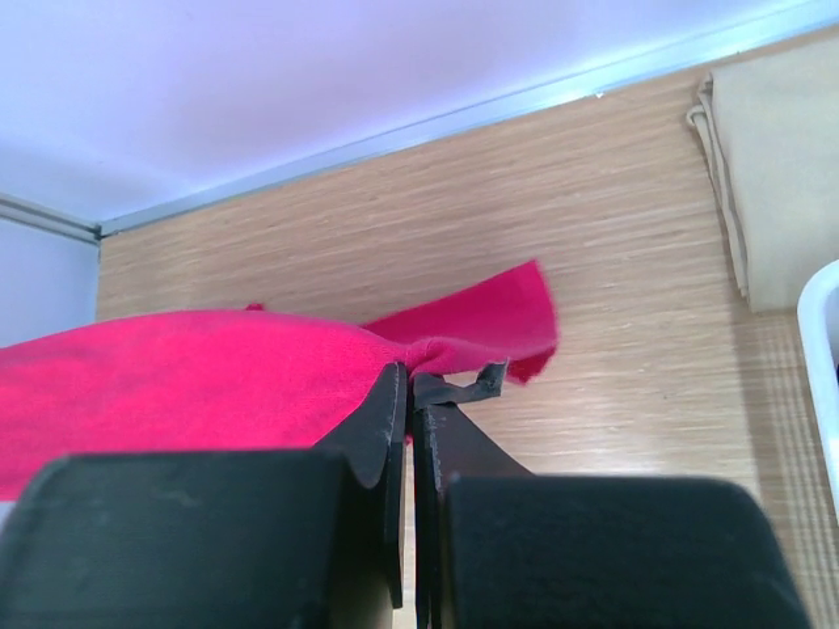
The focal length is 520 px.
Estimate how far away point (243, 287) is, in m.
0.672
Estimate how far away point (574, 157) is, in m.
0.513
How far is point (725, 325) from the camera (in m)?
0.433
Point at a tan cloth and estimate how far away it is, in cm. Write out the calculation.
Pixel: (764, 118)
Opposite edges: (763, 58), (763, 309)
Apparent span = 309 − 58 = 251 px
Physical span ≈ 21.3 cm
Distance = focal length × physical span ÷ apparent span = 520 × 21.3 ÷ 251 = 44.1 cm
